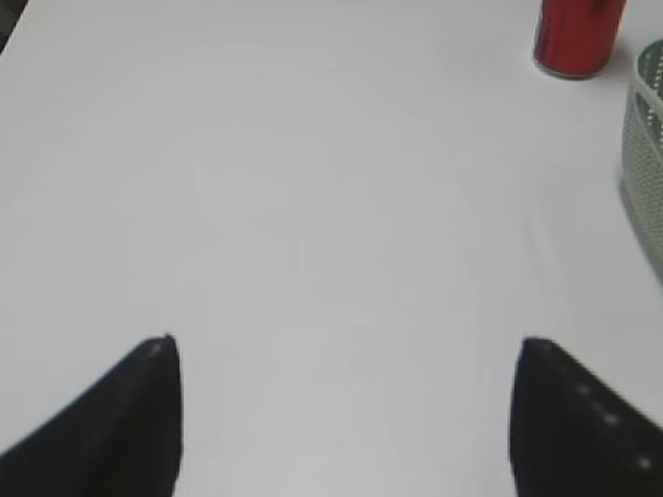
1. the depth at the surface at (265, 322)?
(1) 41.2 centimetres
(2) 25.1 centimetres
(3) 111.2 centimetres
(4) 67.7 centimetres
1
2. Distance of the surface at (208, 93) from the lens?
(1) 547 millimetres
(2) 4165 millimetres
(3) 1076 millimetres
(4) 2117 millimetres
1
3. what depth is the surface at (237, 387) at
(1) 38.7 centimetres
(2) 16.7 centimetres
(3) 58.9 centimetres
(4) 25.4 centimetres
1
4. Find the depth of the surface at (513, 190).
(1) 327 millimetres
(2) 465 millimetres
2
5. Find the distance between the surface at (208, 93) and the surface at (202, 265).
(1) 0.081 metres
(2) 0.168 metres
2
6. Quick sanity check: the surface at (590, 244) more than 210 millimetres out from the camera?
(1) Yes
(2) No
1
